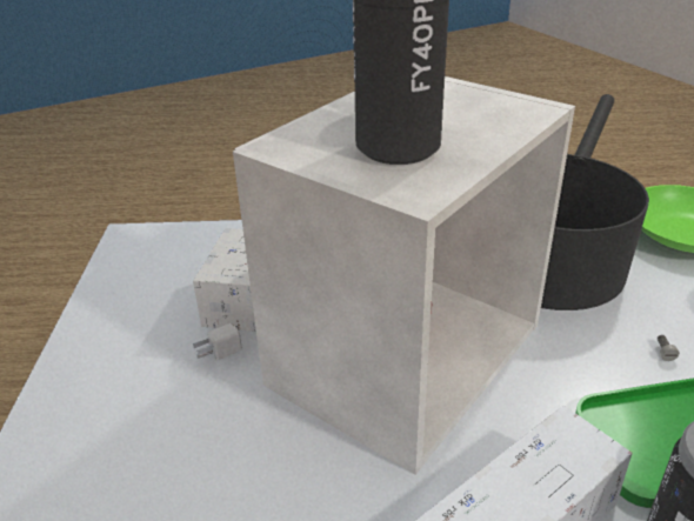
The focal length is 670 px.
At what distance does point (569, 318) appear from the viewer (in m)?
0.788

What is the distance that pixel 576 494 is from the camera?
509mm

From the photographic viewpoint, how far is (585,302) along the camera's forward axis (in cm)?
79.4

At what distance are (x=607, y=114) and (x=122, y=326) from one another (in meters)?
0.720

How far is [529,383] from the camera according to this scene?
702 mm

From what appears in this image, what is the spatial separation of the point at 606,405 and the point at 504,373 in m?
0.106

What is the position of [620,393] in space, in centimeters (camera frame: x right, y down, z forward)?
(27.7, 13.4, 67.3)

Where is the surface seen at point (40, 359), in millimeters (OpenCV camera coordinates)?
(-339, 109, 756)

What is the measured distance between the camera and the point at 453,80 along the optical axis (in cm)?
68.9

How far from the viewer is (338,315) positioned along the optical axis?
0.574 metres

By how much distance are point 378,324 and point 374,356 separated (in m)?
0.038

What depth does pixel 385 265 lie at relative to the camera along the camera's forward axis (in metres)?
0.507

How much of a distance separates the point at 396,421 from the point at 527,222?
0.261 meters

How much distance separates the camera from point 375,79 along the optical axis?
1.619ft

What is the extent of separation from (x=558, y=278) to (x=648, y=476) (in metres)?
0.248

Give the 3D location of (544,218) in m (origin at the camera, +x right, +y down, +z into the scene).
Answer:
(0.205, -0.044, 0.692)

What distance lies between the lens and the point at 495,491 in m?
0.514
